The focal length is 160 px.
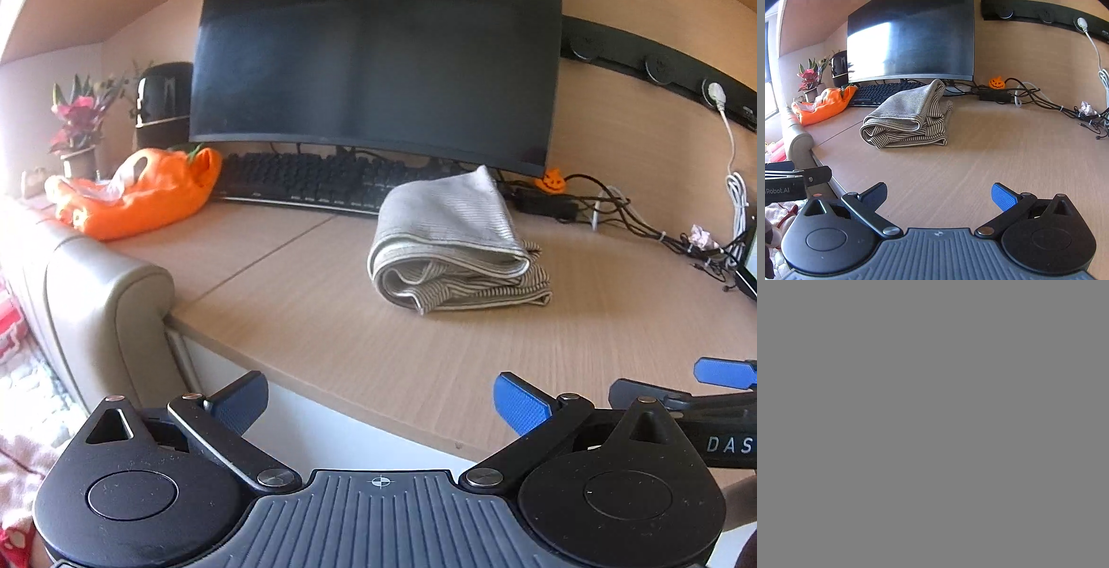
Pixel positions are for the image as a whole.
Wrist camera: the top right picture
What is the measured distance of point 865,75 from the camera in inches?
25.56

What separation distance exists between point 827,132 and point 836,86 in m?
0.79

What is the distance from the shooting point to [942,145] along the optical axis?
30.8cm

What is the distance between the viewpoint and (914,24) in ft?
1.36

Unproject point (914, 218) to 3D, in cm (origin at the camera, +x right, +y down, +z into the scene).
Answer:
(-3.0, 8.9, 18.0)

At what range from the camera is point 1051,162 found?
23.8 centimetres

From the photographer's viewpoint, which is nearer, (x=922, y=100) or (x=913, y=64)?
(x=922, y=100)

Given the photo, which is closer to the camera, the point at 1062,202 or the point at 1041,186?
the point at 1062,202

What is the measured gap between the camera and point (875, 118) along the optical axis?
0.963 ft

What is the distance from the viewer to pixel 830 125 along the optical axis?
18.23 inches

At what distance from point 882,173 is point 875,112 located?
0.13 m

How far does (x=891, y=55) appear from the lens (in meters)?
0.52

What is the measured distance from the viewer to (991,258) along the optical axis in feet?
0.14

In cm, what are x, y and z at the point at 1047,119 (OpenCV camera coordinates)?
(31.4, -7.5, 38.2)

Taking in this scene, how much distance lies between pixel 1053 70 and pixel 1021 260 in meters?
0.58

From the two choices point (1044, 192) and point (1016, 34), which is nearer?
point (1044, 192)

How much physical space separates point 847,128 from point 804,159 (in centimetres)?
16.6
